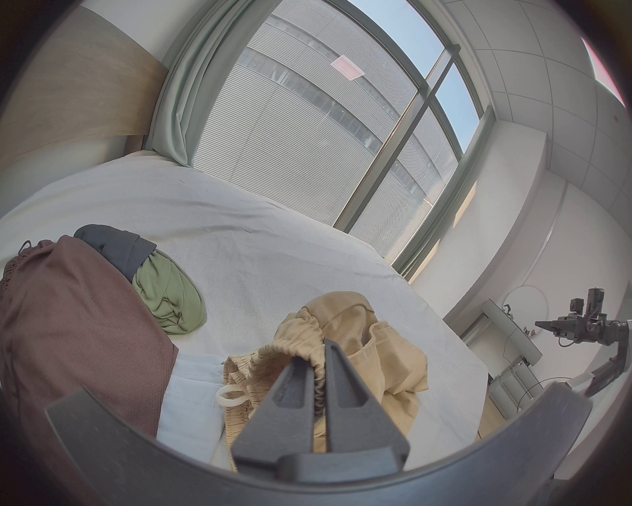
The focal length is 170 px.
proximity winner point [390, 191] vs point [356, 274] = Point [356, 274].
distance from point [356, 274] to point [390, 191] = 1.16 m.
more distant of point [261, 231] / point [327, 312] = Point [261, 231].
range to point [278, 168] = 1.14 m.
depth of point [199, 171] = 0.83 m.
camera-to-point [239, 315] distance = 0.28 m.
